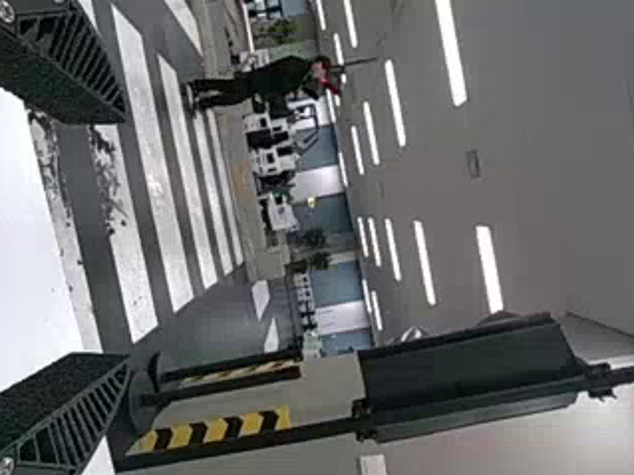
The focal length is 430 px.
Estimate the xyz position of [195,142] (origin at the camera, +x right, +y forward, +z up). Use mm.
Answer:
(-1362, 4754, 1071)

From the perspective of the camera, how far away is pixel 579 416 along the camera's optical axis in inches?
87.71

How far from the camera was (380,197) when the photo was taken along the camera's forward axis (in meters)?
9.098

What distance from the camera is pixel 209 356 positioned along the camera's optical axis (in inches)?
148.57

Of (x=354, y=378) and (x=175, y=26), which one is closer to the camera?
(x=354, y=378)

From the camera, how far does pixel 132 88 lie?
305.1cm

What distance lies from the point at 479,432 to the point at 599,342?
2.793 ft

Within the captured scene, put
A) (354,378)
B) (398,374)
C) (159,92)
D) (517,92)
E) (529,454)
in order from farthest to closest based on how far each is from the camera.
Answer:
1. (159,92)
2. (517,92)
3. (354,378)
4. (529,454)
5. (398,374)

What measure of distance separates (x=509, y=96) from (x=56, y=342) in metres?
3.456

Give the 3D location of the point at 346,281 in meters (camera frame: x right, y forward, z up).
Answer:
(0.967, 14.475, -1.453)

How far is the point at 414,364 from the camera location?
1550 mm

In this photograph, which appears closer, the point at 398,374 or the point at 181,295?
the point at 398,374

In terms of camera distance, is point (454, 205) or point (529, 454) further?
point (454, 205)

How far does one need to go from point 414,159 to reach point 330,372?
161.62 inches

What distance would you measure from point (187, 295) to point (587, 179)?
287.9cm

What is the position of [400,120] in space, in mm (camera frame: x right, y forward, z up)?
(1203, 6359, 1709)

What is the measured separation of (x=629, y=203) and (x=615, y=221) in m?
0.150

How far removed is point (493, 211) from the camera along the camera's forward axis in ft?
12.804

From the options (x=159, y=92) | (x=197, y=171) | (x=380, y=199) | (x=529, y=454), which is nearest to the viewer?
(x=529, y=454)

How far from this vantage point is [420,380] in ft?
5.005

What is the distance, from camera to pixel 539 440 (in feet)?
7.318

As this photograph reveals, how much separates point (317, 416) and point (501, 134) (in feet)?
8.460

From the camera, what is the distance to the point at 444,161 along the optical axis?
490.8 cm
